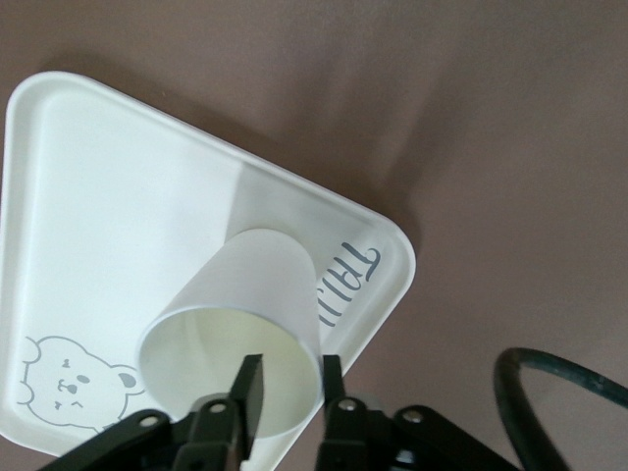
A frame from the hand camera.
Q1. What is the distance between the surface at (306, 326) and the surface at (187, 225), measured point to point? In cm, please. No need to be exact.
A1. 11 cm

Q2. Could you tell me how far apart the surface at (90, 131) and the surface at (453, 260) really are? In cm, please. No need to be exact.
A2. 21 cm

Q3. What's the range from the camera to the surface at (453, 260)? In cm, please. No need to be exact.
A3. 22 cm

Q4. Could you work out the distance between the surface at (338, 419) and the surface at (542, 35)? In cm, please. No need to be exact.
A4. 18 cm

